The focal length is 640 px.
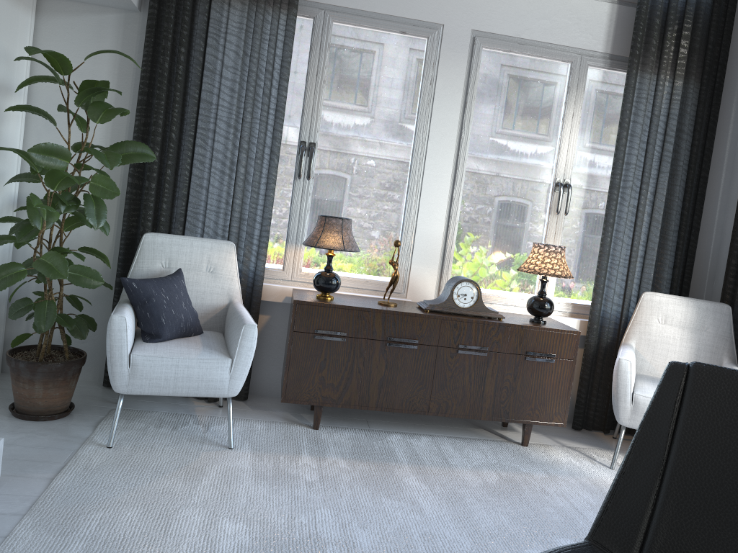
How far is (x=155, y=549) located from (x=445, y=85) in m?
2.57

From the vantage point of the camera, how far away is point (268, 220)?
10.6 feet

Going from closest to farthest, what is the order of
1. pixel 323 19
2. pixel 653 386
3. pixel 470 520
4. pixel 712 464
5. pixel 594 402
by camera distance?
pixel 712 464 → pixel 470 520 → pixel 653 386 → pixel 323 19 → pixel 594 402

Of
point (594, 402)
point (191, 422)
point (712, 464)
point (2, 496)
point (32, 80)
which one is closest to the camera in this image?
point (712, 464)

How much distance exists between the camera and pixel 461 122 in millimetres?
3451

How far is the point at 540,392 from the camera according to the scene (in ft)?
10.2

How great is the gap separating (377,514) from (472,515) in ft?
1.19

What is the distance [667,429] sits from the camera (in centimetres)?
139

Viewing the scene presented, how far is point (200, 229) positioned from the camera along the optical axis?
126 inches

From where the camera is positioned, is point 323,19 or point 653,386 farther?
point 323,19

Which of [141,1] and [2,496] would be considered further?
[141,1]

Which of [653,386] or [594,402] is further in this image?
[594,402]

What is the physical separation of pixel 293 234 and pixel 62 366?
1.26 meters

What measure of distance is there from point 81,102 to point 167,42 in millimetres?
636

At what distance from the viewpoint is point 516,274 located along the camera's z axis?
141 inches

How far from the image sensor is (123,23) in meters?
3.18

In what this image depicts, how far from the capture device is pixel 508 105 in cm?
349

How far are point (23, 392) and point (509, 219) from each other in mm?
2508

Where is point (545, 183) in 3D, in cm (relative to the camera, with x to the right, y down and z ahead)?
(99, -38, 356)

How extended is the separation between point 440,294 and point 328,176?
2.90 feet

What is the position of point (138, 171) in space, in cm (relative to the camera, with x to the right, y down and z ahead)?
(-113, -39, 314)

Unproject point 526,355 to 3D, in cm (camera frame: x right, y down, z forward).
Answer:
(76, 51, 309)

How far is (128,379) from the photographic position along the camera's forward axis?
98.8 inches
